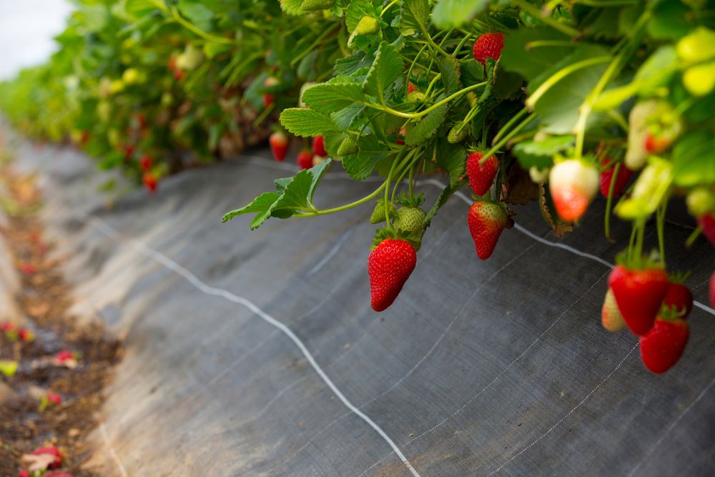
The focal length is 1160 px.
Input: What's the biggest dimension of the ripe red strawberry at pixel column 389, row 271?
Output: 0.047 metres
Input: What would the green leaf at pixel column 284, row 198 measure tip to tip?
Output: 0.076 metres
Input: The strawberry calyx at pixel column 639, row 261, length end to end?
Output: 0.025 metres
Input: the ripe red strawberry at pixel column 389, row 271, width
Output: 0.027 metres
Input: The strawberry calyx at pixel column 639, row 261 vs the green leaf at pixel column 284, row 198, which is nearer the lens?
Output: the strawberry calyx
